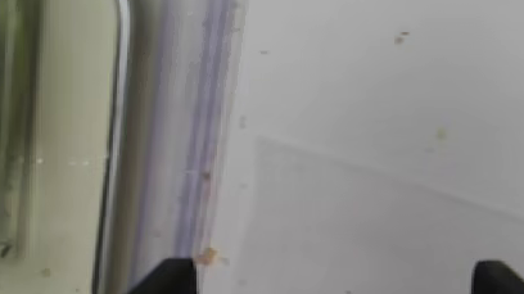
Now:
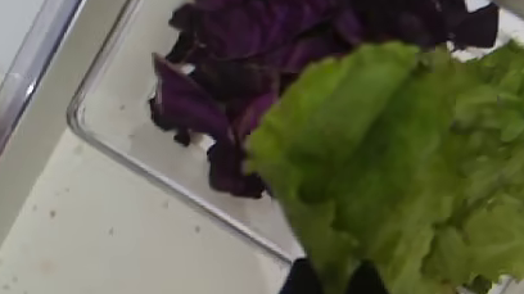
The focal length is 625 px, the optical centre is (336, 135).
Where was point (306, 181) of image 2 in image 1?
moved
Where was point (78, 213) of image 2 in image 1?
out of view
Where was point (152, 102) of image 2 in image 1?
out of view
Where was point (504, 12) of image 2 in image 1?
out of view
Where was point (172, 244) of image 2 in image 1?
out of view
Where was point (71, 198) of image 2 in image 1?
out of view
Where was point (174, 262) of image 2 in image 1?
out of view
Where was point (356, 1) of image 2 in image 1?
out of view
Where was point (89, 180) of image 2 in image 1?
out of view
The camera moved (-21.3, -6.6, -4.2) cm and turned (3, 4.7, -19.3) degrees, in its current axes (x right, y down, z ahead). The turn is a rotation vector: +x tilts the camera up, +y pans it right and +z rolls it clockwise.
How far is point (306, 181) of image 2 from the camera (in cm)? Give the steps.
In image 1: it moved, so can't triangulate
Depth: about 11.2 cm
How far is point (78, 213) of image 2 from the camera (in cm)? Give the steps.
In image 1: out of view, so can't triangulate
Depth: about 29.0 cm
